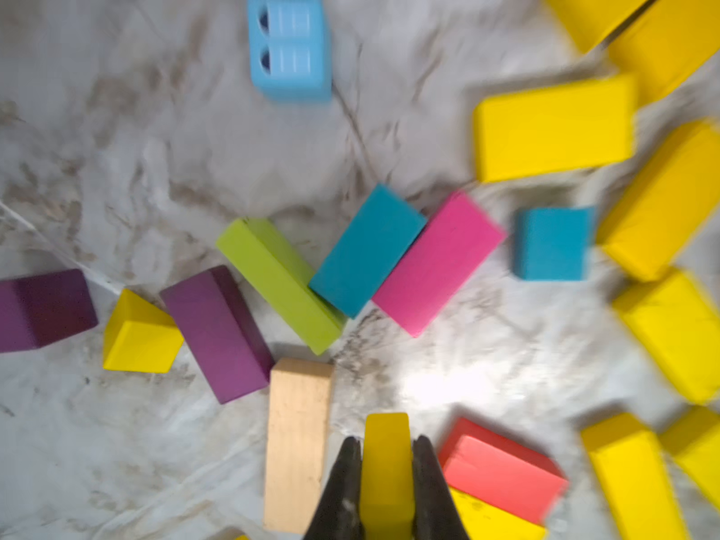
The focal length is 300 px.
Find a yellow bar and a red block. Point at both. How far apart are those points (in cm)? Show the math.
Yellow bar: pixel (622, 445), depth: about 15.0 cm
Red block: pixel (499, 471), depth: about 15.3 cm
Offset across the image: about 6.2 cm
Depth offset = 15.3 - 15.0 = 0.3 cm
Total distance = sqrt(offset across the image^2 + depth offset^2) = sqrt(6.2^2 + 0.3^2) = 6.2 cm
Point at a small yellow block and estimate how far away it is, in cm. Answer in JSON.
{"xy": [142, 334], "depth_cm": 14.4}
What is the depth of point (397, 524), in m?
0.062
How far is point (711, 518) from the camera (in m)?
0.174
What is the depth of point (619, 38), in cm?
11.9
